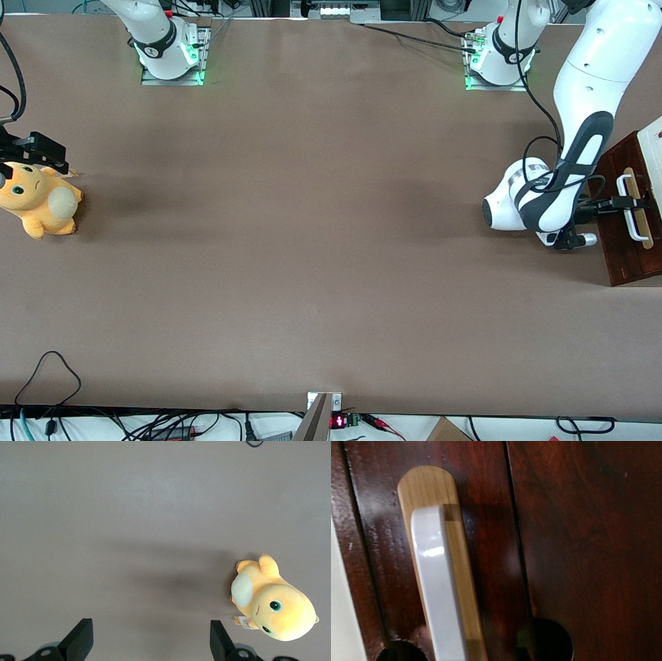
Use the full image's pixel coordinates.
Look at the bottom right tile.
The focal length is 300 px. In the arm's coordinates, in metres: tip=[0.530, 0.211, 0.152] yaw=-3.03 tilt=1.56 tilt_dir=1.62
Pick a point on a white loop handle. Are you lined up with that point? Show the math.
White loop handle: pixel (444, 615)
Spot straight below the gripper: (451, 645)
Offset right in the image ≈ -0.027 m
Offset up in the image ≈ 0.034 m
Image right, in the arm's axes = (cos(yaw), sin(yaw)) = (cos(-3.03), sin(-3.03)) = (-0.994, -0.111)
Image up, in the arm's axes = (-sin(yaw), cos(yaw)) = (0.111, -0.994)
Move = offset right · image right + offset up · image up = -0.027 · (-0.994, -0.111) + 0.034 · (0.111, -0.994) = (0.031, -0.031) m
Target = tip + move = (0.530, 0.211) + (0.031, -0.031) = (0.561, 0.180) m
Distance to move = √(0.031² + (-0.031)²) = 0.044 m
Lined up (within 0.02 m)? 0.044 ≥ 0.02, so no
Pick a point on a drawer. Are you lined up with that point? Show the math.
Drawer: pixel (592, 517)
Spot straight below the gripper: (451, 645)
Offset right in the image ≈ -0.059 m, ignoring height (the point only appears right of the landing spot because of the viewpoint)
Offset up in the image ≈ 0.007 m
Image right, in the arm's axes = (cos(yaw), sin(yaw)) = (cos(-3.03), sin(-3.03)) = (-0.994, -0.111)
Image up, in the arm's axes = (-sin(yaw), cos(yaw)) = (0.111, -0.994)
Move = offset right · image right + offset up · image up = -0.059 · (-0.994, -0.111) + 0.007 · (0.111, -0.994) = (0.059, 0.000) m
Target = tip + move = (0.530, 0.211) + (0.059, 0.000) = (0.589, 0.211) m
Distance to move = √(0.059² + 0.000²) = 0.059 m
Lined up (within 0.02 m)? 0.059 ≥ 0.02, so no
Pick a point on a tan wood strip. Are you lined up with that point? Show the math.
Tan wood strip: pixel (426, 486)
Spot straight below the gripper: (451, 645)
Offset right in the image ≈ -0.086 m
Offset up in the image ≈ 0.010 m
Image right, in the arm's axes = (cos(yaw), sin(yaw)) = (cos(-3.03), sin(-3.03)) = (-0.994, -0.111)
Image up, in the arm's axes = (-sin(yaw), cos(yaw)) = (0.111, -0.994)
Move = offset right · image right + offset up · image up = -0.086 · (-0.994, -0.111) + 0.010 · (0.111, -0.994) = (0.087, 0.000) m
Target = tip + move = (0.530, 0.211) + (0.087, 0.000) = (0.617, 0.211) m
Distance to move = √(0.087² + 0.000²) = 0.087 m
Lined up (within 0.02 m)? 0.087 ≥ 0.02, so no
